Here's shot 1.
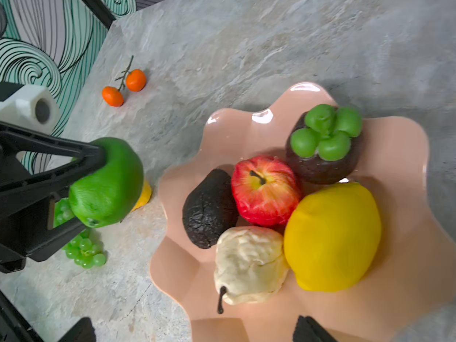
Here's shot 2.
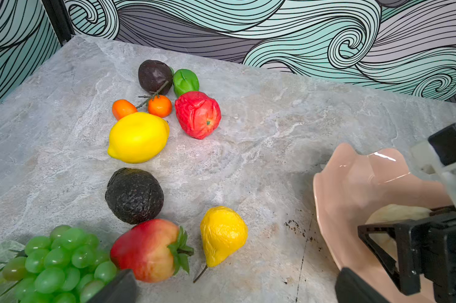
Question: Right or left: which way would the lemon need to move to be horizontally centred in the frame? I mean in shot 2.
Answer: right

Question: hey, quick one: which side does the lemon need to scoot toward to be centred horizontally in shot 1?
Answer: left

